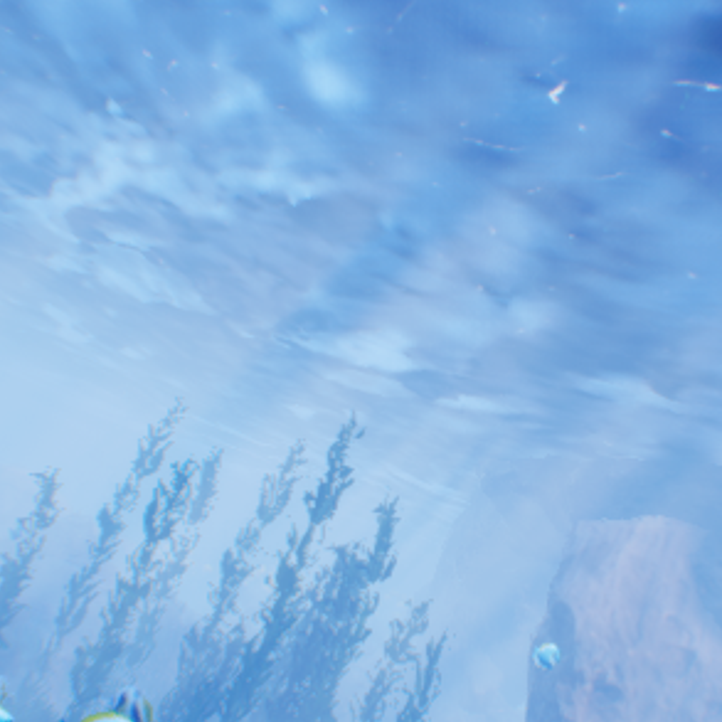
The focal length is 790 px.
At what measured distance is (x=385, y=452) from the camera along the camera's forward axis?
38799 mm

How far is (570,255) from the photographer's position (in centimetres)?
1443

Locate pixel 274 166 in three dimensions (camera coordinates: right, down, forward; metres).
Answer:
(-1.55, -3.70, 16.47)

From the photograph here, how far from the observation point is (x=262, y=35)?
12824mm

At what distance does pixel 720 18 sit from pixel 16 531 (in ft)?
57.2

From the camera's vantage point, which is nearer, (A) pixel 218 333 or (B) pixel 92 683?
(B) pixel 92 683

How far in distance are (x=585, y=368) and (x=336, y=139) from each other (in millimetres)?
8298

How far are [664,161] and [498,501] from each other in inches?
876

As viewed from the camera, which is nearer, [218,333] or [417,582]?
[218,333]

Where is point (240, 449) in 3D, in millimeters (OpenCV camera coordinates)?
(-8660, 6980, 60555)

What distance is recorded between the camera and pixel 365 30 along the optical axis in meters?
11.6

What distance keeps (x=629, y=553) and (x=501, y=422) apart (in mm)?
7629

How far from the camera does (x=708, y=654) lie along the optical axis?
17.8 meters

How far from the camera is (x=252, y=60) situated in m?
13.5

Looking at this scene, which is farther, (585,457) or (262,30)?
(585,457)

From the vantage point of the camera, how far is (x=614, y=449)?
23.6 m

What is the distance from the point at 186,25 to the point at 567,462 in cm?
1857

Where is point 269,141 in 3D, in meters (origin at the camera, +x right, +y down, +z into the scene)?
(-1.55, -3.95, 15.66)

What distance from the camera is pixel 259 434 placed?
49.8m

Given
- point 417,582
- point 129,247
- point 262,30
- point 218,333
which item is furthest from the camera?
point 417,582

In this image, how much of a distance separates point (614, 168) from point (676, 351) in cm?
575

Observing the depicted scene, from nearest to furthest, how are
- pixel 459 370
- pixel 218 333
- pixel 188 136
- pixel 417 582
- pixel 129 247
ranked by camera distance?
pixel 188 136
pixel 459 370
pixel 129 247
pixel 218 333
pixel 417 582

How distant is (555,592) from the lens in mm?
18114
